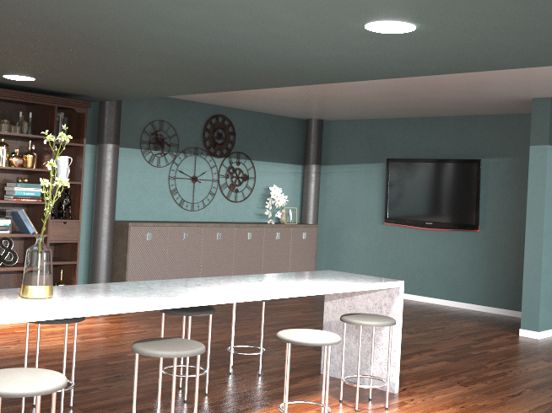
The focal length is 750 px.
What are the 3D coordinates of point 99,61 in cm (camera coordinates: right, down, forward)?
(-120, -99, 507)

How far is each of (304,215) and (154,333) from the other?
13.7 feet

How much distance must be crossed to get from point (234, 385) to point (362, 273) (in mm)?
5128

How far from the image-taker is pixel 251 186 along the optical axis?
9469 mm

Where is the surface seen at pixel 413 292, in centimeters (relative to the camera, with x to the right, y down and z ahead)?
(166, 104, 906)

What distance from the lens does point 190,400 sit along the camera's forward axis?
4287mm

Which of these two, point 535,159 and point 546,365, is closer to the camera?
point 546,365

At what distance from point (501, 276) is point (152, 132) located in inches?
165

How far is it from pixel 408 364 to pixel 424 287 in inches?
139

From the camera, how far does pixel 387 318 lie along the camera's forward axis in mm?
4365

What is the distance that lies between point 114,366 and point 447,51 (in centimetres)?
293

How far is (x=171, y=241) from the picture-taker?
8086 mm

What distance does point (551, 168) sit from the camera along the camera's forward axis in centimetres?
688

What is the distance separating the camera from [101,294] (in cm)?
343

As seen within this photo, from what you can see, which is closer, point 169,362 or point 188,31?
point 188,31

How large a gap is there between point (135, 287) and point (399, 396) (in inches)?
73.5

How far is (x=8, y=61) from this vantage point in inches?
210

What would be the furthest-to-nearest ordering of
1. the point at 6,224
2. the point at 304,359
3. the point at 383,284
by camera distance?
the point at 6,224 → the point at 304,359 → the point at 383,284

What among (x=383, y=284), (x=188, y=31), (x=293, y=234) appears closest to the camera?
(x=188, y=31)

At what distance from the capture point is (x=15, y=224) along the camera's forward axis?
7.16 metres

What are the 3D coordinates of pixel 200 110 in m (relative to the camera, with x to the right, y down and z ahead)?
(-0.89, -1.13, 8.80)

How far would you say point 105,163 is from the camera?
766 cm

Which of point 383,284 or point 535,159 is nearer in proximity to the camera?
point 383,284
